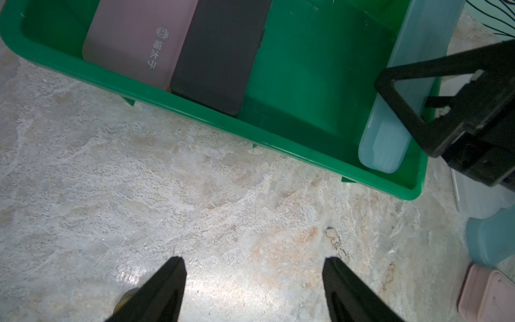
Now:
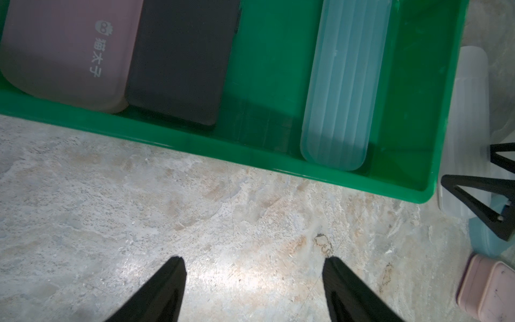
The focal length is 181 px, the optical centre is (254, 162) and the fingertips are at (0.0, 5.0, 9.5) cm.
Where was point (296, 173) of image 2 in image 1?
[304, 157]
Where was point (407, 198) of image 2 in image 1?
[397, 193]
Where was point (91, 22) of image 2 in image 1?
[153, 28]
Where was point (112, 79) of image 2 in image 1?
[162, 71]
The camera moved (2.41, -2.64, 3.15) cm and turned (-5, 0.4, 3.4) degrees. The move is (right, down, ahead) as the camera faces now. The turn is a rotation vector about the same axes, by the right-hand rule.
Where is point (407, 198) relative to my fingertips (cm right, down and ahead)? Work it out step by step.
In image 1: (397, 193)
Lens distortion: small
Corrected for the turn = (397, 193) rotated by (5, -0.4, -3.4) degrees = (395, 168)
Disparity in y = 168 - 198 = -30 px
Pixels from centre = 168 - 162 = 6 px
Depth = (focal length * move down - pixels from centre * move ahead) / disparity = (181 * (-2.64) - 6 * 3.15) / (-30) = (-477.84 - 18.9) / (-30) = -496.74 / (-30) = 16.6 cm
Right of the camera = (x - centre x) * depth / focal length = (407 - 254) * 16.6 / 181 = 14.0 cm
Down from the camera = (y - centre y) * depth / focal length = (198 - 162) * 16.6 / 181 = 3.3 cm
From the fingertips = (right, down, depth) - fingertips = (14.0, 3.3, 16.6) - (0.0, 5.0, 9.5) = (14.0, -1.7, 7.1) cm
Between the fingers? no
